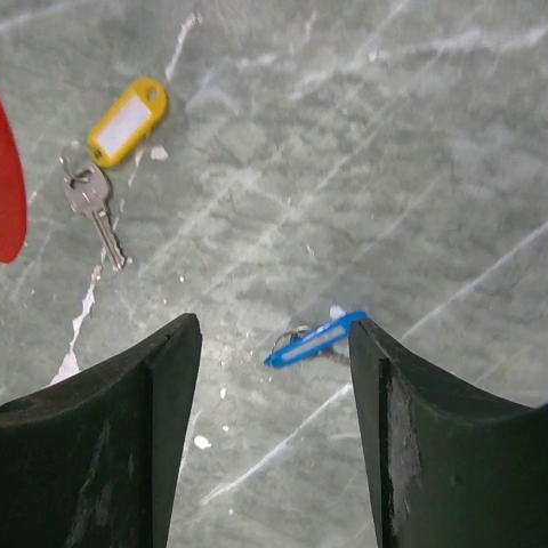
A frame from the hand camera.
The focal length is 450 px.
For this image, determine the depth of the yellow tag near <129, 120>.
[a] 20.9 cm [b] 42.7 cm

a

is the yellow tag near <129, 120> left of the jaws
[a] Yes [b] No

a

